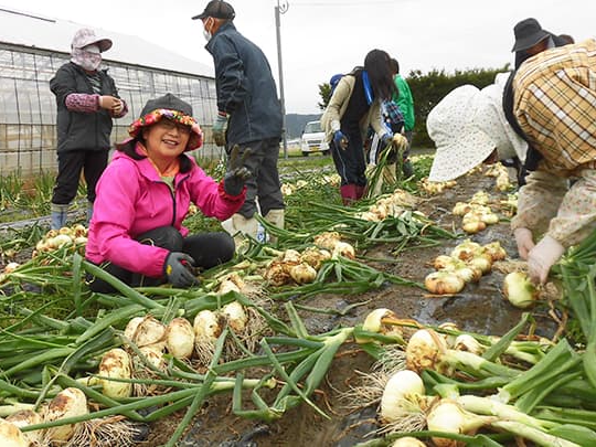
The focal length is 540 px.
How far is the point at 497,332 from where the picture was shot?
5.65 ft

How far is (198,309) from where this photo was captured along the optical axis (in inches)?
65.6

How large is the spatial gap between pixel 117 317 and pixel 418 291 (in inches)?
44.2

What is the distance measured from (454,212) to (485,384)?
8.75ft

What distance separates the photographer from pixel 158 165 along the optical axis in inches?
94.0

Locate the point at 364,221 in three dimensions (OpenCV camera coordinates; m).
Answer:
(0.36, -0.01, 2.96)

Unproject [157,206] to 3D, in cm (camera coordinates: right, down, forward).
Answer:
(-64, -8, 241)

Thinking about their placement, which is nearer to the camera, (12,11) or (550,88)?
(550,88)

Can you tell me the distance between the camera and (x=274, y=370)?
4.43 ft

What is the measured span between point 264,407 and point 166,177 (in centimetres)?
149

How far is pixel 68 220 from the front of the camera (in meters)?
4.77

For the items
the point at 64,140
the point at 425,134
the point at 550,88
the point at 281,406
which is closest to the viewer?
the point at 281,406

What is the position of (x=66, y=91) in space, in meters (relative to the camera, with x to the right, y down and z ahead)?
(-1.59, -0.91, 3.64)

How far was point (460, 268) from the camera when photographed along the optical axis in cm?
211

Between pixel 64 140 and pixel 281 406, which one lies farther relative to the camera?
pixel 64 140

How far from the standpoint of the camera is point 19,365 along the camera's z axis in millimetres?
1350

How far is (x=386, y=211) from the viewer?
3.47m

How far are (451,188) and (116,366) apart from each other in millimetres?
4713

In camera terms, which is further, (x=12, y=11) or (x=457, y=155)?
(x=12, y=11)

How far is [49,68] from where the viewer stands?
324 inches

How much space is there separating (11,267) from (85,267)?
3.57ft

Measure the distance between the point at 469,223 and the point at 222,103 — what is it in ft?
5.27

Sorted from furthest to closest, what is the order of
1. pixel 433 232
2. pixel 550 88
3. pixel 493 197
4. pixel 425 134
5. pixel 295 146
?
pixel 295 146 → pixel 425 134 → pixel 493 197 → pixel 433 232 → pixel 550 88
